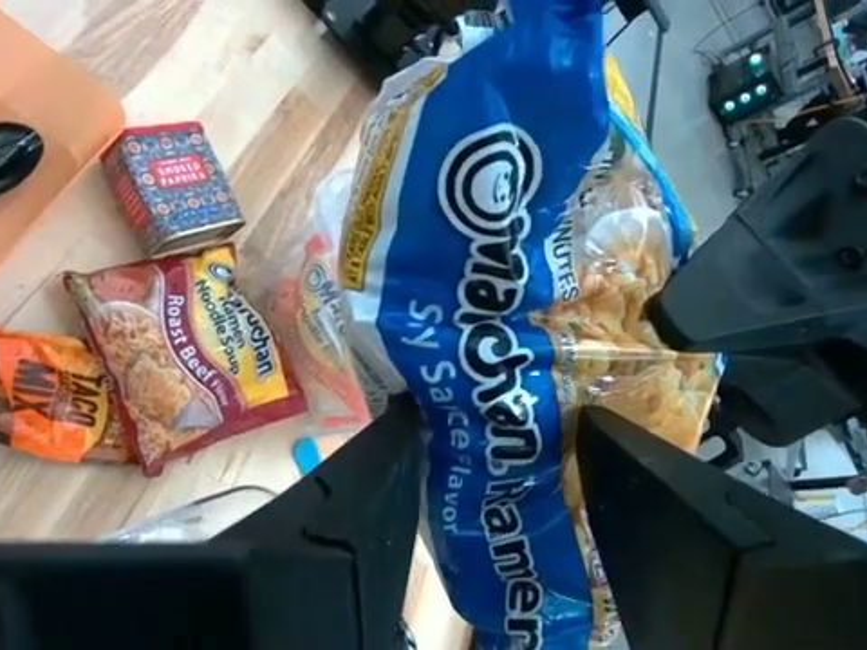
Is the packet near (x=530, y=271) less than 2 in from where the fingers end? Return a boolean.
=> True
